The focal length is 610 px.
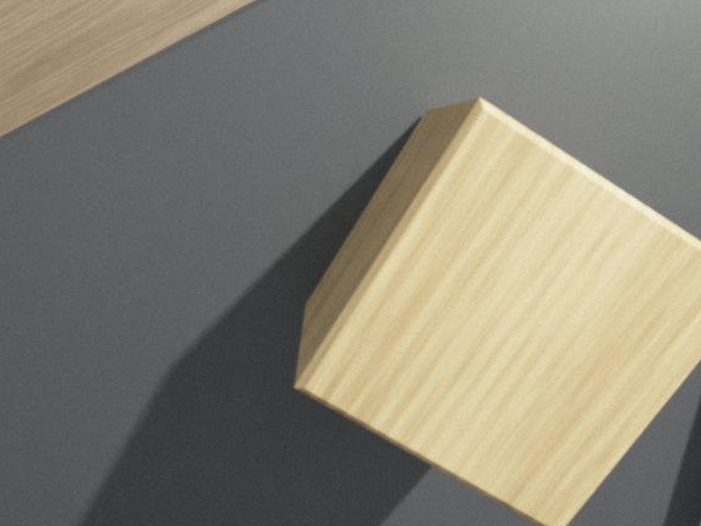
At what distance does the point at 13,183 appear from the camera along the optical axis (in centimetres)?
15.8

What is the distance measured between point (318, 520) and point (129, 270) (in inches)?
3.64

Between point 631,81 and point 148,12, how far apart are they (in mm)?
761

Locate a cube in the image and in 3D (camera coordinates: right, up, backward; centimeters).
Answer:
(511, 313), at (2.8, -0.9, -10.8)

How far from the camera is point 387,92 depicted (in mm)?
157

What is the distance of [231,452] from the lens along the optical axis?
0.176 meters

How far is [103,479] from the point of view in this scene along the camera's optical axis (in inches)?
6.96

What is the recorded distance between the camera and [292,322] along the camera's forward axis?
16.9 cm

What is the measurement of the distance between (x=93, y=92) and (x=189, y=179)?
0.105 ft

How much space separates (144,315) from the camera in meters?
0.167

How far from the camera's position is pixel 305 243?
0.164 meters

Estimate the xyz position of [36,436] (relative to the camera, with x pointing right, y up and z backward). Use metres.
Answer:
(-0.092, -0.051, -0.173)

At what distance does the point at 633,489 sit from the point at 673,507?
1.4 centimetres

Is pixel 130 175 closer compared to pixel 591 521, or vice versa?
pixel 130 175

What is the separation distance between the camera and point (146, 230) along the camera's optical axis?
16.2 cm

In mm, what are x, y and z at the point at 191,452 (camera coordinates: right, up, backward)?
(-47, -56, -176)
